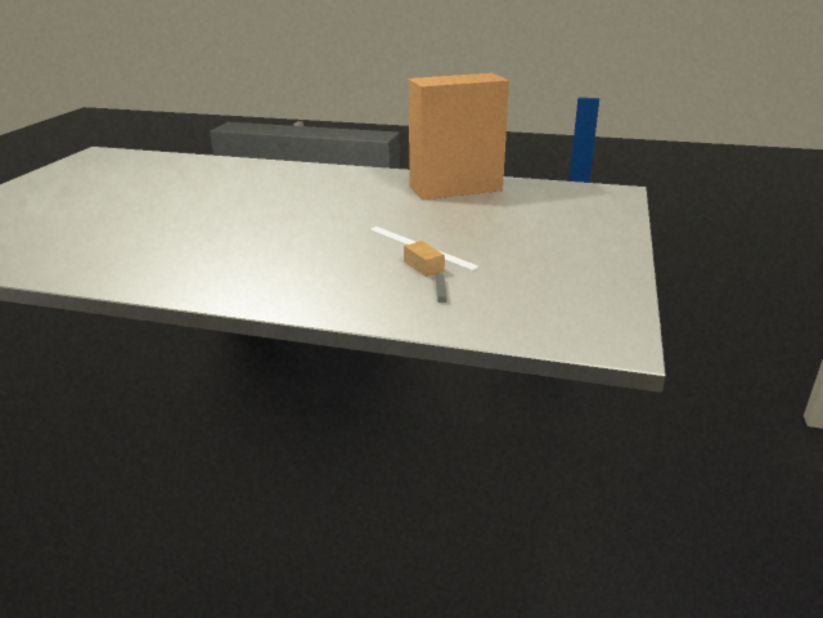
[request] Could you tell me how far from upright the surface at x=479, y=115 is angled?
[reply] 0 deg
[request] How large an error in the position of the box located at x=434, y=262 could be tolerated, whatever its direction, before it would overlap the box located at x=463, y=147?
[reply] 12 in
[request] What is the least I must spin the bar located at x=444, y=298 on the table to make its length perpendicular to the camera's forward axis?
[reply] 89 deg
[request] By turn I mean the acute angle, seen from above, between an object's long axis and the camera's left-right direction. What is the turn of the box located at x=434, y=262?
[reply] 58 deg
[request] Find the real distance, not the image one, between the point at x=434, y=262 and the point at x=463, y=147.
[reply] 16 in
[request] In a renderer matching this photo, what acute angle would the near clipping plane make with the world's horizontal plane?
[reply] 61 deg
